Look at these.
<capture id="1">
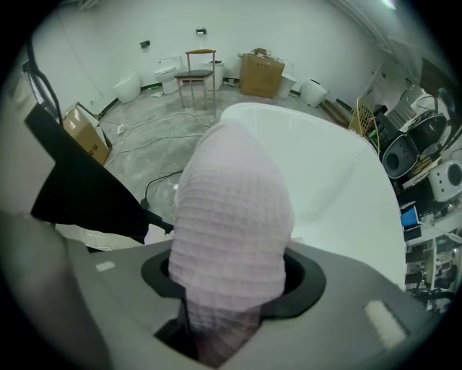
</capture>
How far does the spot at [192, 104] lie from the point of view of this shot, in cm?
123.6
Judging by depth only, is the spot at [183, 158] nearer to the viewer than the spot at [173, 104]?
yes
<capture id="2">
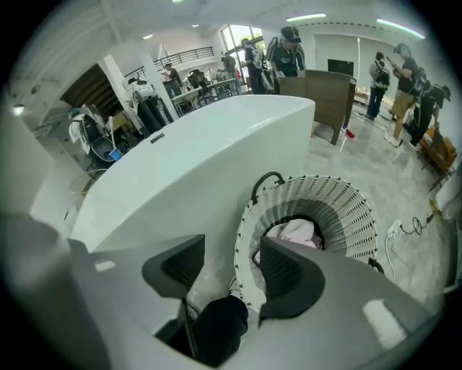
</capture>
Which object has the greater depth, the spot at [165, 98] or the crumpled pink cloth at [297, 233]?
spot at [165, 98]
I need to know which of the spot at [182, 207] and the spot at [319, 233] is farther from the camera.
spot at [319, 233]
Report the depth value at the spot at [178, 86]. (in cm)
196.8
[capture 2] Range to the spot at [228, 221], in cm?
37.9
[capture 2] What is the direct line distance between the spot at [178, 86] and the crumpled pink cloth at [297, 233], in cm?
338.3
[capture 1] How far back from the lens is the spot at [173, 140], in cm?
94.4
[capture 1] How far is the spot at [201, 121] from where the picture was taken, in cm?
109.9
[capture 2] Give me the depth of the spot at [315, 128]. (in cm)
116.5
